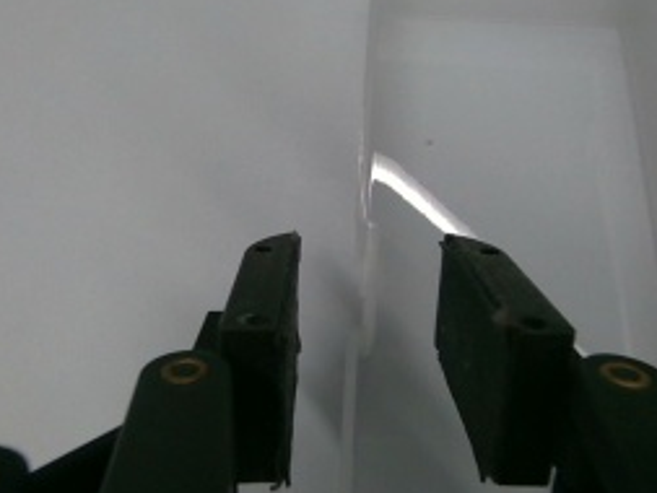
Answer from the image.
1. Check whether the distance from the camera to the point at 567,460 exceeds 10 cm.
no
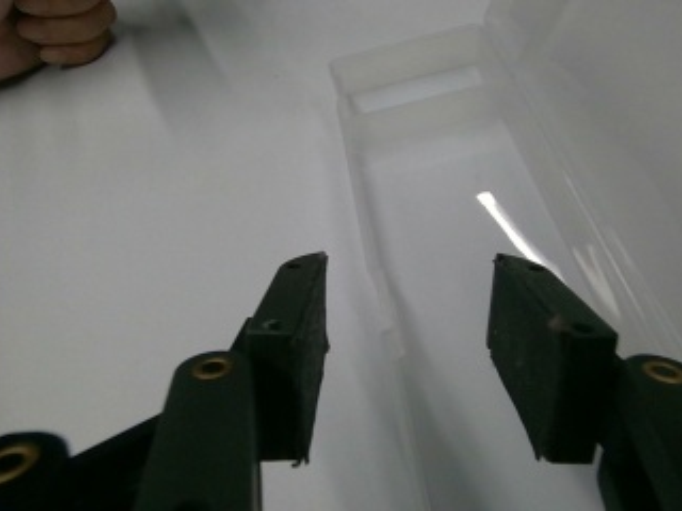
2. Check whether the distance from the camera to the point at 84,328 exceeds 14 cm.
yes
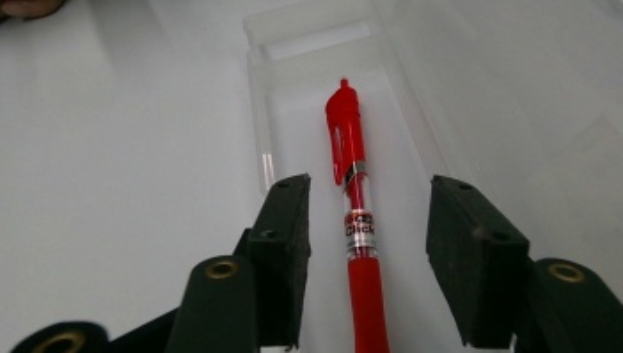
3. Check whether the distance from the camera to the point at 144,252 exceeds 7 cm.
yes
